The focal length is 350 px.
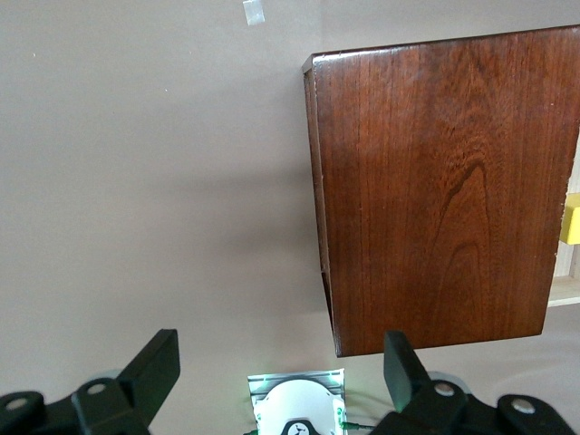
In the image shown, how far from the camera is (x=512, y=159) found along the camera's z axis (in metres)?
0.350

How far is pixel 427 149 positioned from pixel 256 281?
0.391 metres

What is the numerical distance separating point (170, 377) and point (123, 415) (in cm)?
5.3

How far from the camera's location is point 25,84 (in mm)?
506

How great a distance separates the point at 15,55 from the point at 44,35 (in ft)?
0.172

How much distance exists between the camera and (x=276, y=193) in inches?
22.58

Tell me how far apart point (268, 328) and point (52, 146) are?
47.4cm

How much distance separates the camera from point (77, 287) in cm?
62.5

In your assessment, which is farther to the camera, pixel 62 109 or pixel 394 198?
pixel 62 109

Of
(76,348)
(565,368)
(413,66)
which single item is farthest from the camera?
(565,368)

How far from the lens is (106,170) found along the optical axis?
553 millimetres

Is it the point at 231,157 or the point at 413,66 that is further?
the point at 231,157

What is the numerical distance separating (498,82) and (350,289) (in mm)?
253

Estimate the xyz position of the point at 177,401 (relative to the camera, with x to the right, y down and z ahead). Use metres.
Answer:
(-0.241, 0.376, 0.727)

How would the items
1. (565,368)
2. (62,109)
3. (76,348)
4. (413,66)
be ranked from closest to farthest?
(413,66)
(62,109)
(76,348)
(565,368)

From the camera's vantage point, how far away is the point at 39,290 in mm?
625

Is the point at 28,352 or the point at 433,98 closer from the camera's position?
the point at 433,98

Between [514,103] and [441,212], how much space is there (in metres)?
0.122

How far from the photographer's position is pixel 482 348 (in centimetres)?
69.6

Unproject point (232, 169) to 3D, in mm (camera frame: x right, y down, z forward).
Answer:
(-96, -82, 558)

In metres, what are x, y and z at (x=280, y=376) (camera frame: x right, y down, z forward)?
(-0.025, 0.318, 0.718)

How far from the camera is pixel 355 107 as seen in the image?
1.073 ft

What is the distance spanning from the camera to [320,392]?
655 mm
